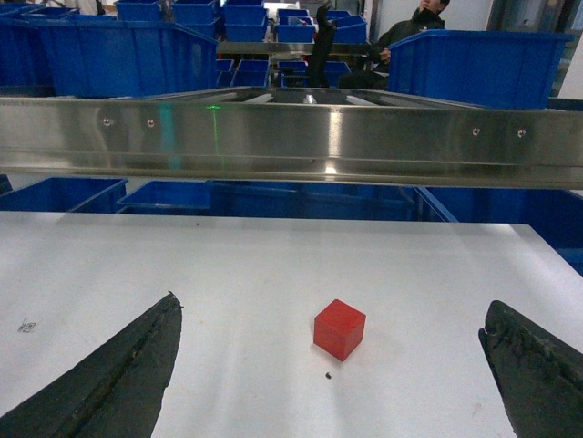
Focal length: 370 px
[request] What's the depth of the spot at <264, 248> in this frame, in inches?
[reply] Approximately 19.5 inches.
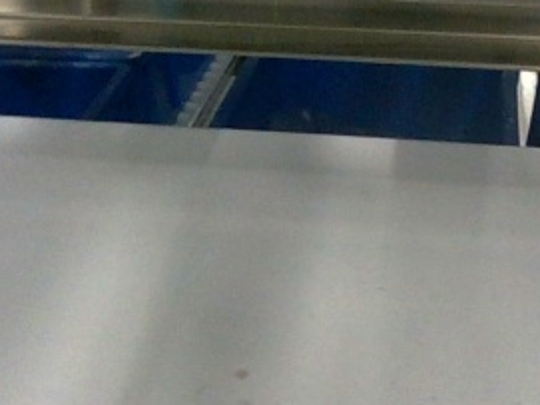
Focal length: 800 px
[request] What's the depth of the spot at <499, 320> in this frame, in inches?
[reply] Approximately 14.7 inches.
